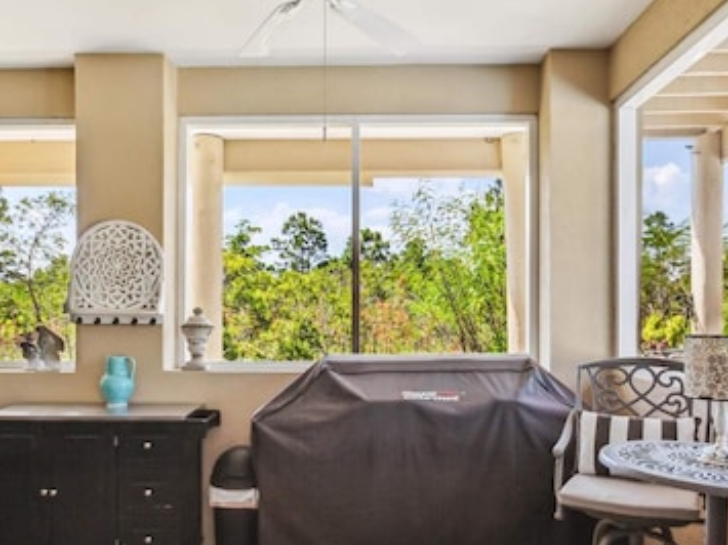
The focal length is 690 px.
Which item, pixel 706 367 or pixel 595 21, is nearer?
pixel 706 367

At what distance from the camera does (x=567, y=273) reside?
394 centimetres

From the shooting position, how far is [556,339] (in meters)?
3.92

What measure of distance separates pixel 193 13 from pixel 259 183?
3.68ft

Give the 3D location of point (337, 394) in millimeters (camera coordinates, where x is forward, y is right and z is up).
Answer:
(3417, -133, -610)

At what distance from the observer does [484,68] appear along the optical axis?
4.28 m

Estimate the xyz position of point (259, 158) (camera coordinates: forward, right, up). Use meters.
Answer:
(4.37, -0.66, 0.71)

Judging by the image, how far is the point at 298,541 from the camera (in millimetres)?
3346

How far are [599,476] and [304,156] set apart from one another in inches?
102

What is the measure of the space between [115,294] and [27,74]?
1.53m

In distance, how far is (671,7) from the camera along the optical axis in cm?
318

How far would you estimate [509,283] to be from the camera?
4.30 meters

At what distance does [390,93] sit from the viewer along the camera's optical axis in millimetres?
4280

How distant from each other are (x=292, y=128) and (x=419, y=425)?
2047mm

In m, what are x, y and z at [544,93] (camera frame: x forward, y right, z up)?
(4.15, 1.07, 1.06)

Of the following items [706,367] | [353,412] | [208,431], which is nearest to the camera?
[706,367]

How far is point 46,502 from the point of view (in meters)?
3.49

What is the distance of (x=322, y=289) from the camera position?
425 centimetres

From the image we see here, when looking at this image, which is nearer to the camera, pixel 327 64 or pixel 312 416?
pixel 312 416

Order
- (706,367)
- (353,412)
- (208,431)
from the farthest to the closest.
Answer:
(208,431) → (353,412) → (706,367)

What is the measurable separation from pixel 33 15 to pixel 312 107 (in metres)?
1.57

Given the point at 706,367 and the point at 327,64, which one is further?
the point at 327,64

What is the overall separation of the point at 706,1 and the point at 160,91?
284 cm
